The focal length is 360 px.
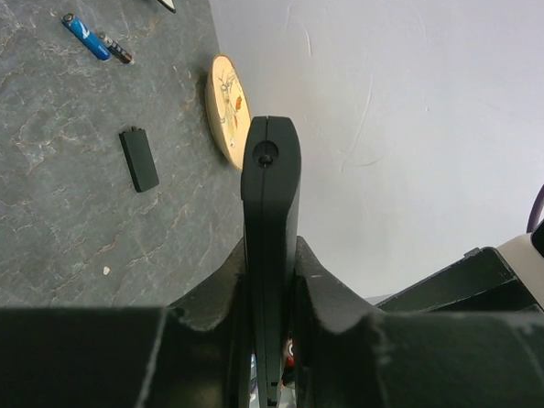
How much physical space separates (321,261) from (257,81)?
409 mm

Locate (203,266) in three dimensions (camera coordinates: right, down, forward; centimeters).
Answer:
(-8.5, 7.8, 45.3)

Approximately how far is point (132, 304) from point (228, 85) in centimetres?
45.1

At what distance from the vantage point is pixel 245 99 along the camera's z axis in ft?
2.30

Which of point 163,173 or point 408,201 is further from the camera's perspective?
point 408,201

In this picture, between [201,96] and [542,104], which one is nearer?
[201,96]

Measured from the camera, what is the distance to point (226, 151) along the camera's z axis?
550 mm

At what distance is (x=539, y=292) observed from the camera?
0.568 feet

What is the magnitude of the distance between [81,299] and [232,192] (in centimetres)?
37.5

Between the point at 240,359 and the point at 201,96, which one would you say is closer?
the point at 240,359

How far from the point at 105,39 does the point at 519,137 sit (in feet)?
2.35

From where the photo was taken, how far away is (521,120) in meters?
0.66

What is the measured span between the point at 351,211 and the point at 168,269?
1.578ft

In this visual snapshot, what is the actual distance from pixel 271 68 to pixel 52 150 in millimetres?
531

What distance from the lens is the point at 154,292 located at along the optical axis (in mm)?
338

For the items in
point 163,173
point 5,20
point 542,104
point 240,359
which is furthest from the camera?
point 542,104

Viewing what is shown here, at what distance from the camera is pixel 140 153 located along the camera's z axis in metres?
0.34

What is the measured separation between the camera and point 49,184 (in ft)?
0.78

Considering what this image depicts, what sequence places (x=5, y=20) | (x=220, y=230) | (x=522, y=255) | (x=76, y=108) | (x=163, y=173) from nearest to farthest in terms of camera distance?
1. (x=522, y=255)
2. (x=5, y=20)
3. (x=76, y=108)
4. (x=163, y=173)
5. (x=220, y=230)

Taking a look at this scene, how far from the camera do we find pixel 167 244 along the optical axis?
0.37 meters

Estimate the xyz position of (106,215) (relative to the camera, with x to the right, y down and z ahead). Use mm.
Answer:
(-132, 9, 288)

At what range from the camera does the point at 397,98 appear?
0.69 meters

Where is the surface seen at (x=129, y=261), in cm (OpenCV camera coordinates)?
(-12.2, 4.9, 30.9)
